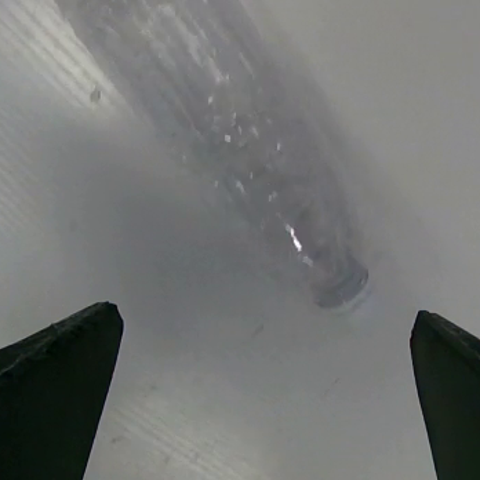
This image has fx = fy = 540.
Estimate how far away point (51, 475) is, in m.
0.107
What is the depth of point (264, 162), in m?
0.248
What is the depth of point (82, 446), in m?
0.124
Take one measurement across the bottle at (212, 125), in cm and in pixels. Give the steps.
Actual size ≈ 6.4 cm
Opposite edges: (172, 152), (282, 79)
Apparent size = √((282 - 172)² + (152 - 79)²) = 132 px
